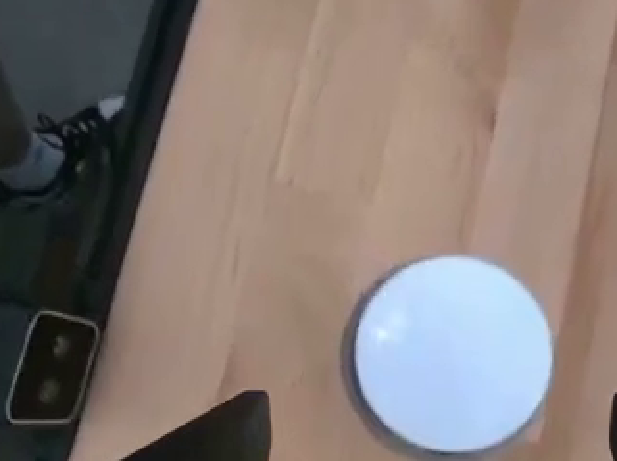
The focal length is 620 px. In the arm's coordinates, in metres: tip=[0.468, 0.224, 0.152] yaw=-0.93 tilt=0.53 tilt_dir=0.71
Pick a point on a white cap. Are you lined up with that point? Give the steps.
White cap: pixel (452, 354)
Where the gripper would land: (440, 413)
Error right in the picture ≈ 0.003 m
Error up in the picture ≈ 0.014 m
Picture right, in the arm's axes = (cos(yaw), sin(yaw)) = (cos(-0.93), sin(-0.93)) = (0.598, -0.802)
Picture up, in the arm's axes = (-sin(yaw), cos(yaw)) = (0.802, 0.598)
Move = error right × picture right + error up × picture up = 0.003 × (0.598, -0.802) + 0.014 × (0.802, 0.598) = (0.013, 0.006) m
New position = tip + move = (0.468, 0.224) + (0.013, 0.006) = (0.481, 0.230) m
Length of the move = √(0.013² + 0.006²) = 0.014 m
Lined up (within 0.02 m)? 0.014 < 0.02, so yes
